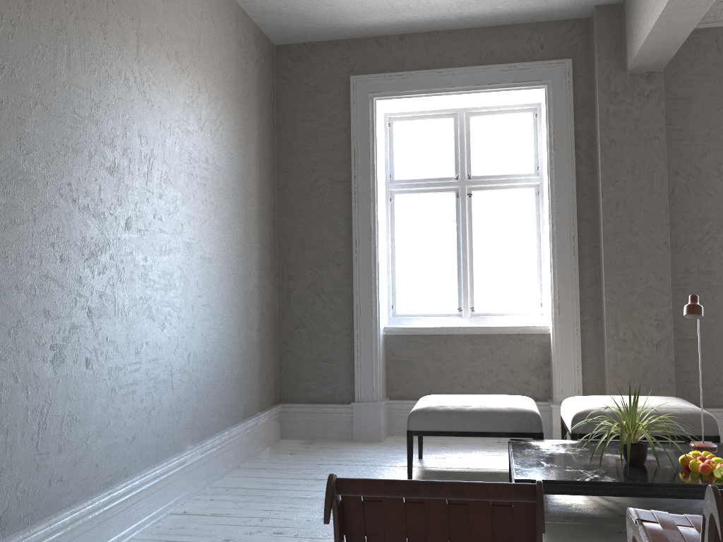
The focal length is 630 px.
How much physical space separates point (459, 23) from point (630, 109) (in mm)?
1474

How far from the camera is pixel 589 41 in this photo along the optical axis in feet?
16.0

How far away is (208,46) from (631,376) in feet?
12.1

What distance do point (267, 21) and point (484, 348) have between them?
3.10 meters

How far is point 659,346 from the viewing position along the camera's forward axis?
14.8ft

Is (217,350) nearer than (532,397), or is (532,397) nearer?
(217,350)

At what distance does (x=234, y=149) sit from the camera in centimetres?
442

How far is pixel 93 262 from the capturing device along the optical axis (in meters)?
2.82

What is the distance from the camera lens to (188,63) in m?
3.76

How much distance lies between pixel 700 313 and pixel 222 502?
2.81m

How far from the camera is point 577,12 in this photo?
478cm

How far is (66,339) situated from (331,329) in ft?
8.66

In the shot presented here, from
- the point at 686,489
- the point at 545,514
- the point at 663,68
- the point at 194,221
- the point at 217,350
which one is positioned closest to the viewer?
the point at 686,489

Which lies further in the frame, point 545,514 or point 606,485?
point 545,514

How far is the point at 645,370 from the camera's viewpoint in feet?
14.8

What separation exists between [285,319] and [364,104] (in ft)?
6.17

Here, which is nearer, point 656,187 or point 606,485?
point 606,485

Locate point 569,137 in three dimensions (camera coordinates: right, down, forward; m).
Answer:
(1.40, -1.03, 4.83)

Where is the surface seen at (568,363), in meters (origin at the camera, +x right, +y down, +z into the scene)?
(1.37, 0.70, 4.77)

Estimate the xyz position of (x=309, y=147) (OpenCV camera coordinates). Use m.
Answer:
(-0.66, -1.03, 5.21)

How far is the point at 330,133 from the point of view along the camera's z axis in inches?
204

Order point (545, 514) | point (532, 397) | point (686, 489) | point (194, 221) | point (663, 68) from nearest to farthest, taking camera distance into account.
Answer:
point (686, 489)
point (545, 514)
point (194, 221)
point (663, 68)
point (532, 397)

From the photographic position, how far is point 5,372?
2301mm
